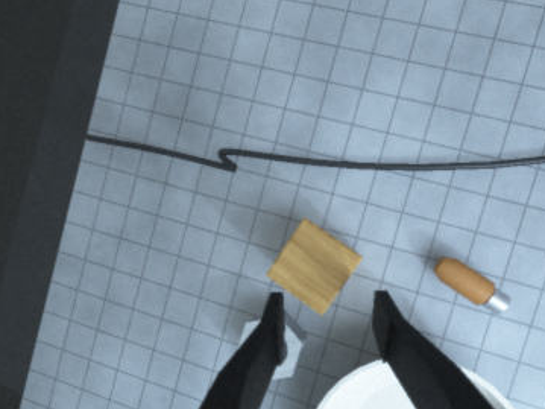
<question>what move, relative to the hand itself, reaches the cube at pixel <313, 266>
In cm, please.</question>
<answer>left: 0.7 cm / up: 1.2 cm / forward: 2.4 cm</answer>
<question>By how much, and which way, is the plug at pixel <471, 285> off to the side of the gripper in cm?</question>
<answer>right: 8.6 cm</answer>
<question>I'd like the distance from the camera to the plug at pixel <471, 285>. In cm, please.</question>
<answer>19.1 cm</answer>
